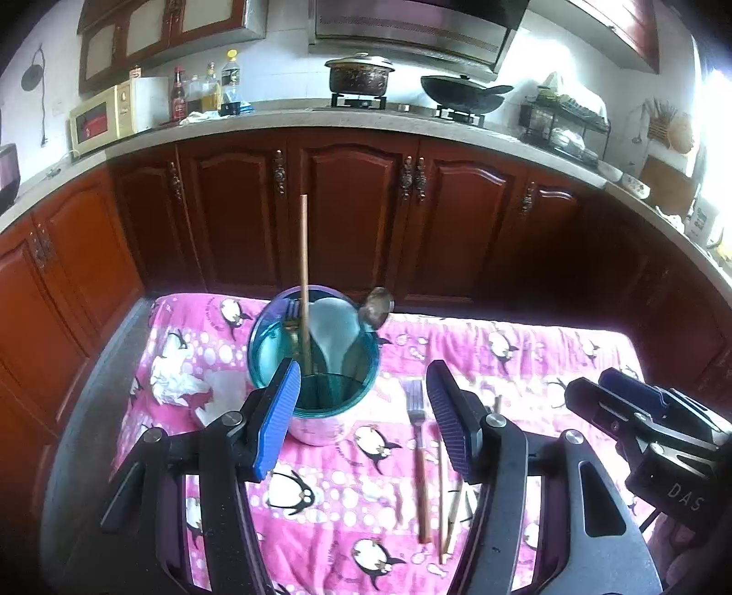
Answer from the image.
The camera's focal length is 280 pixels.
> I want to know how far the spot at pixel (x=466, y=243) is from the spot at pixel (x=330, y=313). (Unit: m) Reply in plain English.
0.826 metres
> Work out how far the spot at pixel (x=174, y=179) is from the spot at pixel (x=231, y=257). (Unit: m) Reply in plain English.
Somewhere around 0.384 metres.
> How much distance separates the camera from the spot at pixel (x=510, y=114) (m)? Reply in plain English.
1.071 metres from the camera.
